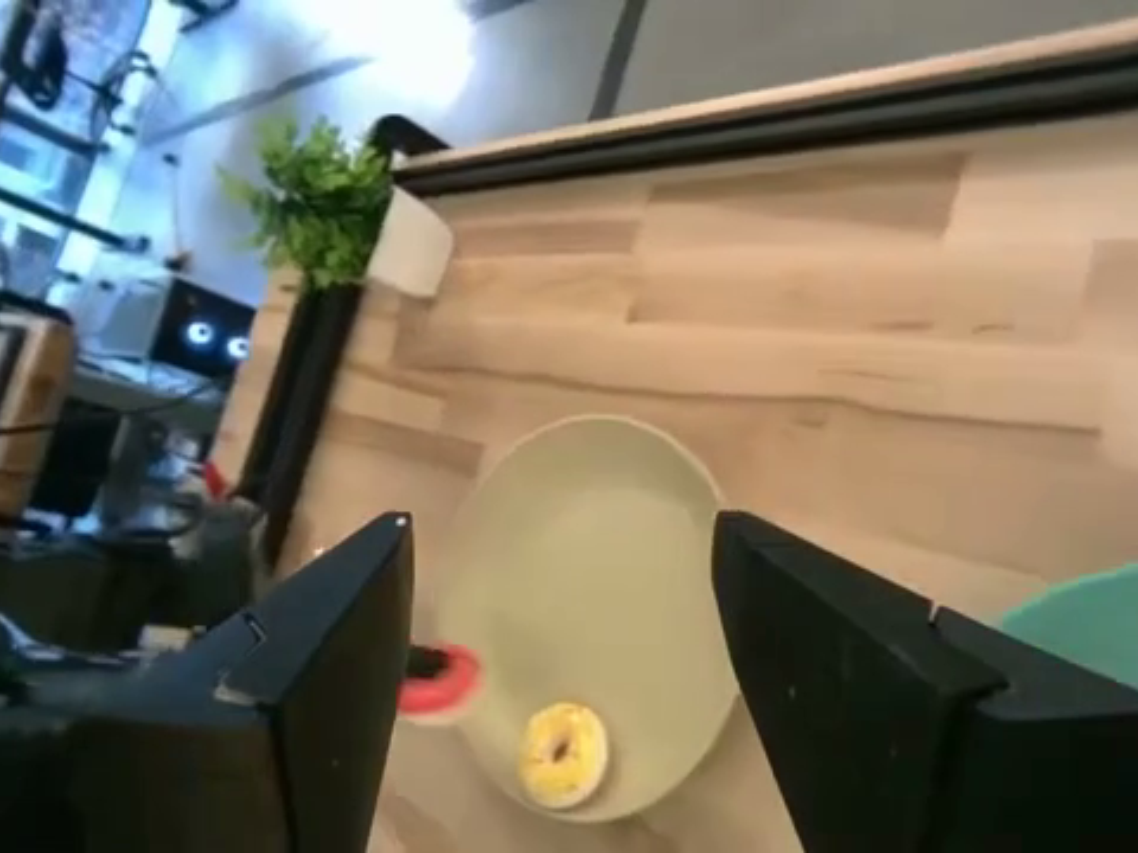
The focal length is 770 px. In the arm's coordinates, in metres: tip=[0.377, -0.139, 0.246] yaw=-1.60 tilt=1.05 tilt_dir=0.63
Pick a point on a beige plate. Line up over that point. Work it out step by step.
Beige plate: pixel (582, 603)
Spot straight below the gripper: (1056, 668)
Offset right in the image ≈ -0.207 m
Offset up in the image ≈ 0.047 m
Image right, in the arm's axes = (cos(yaw), sin(yaw)) = (cos(-1.60), sin(-1.60)) = (-0.029, -1.000)
Image up, in the arm's axes = (-sin(yaw), cos(yaw)) = (1.000, -0.029)
Move = offset right · image right + offset up · image up = -0.207 · (-0.029, -1.000) + 0.047 · (1.000, -0.029) = (0.053, 0.206) m
Target = tip + move = (0.377, -0.139) + (0.053, 0.206) = (0.430, 0.067) m
Length of the move = √(0.053² + 0.206²) = 0.213 m
Lined up before moving (within 0.02 m)? 0.213 ≥ 0.02, so no
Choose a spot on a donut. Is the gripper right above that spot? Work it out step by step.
Donut: pixel (565, 745)
Spot straight below the gripper: (1056, 668)
Offset right in the image ≈ -0.210 m
Offset up in the image ≈ -0.025 m
Image right, in the arm's axes = (cos(yaw), sin(yaw)) = (cos(-1.60), sin(-1.60)) = (-0.029, -1.000)
Image up, in the arm's axes = (-sin(yaw), cos(yaw)) = (1.000, -0.029)
Move = offset right · image right + offset up · image up = -0.210 · (-0.029, -1.000) + (-0.025) · (1.000, -0.029) = (-0.019, 0.211) m
Target = tip + move = (0.377, -0.139) + (-0.019, 0.211) = (0.358, 0.072) m
Length of the move = √((-0.019)² + 0.211²) = 0.212 m
Lined up (within 0.02 m)? 0.212 ≥ 0.02, so no
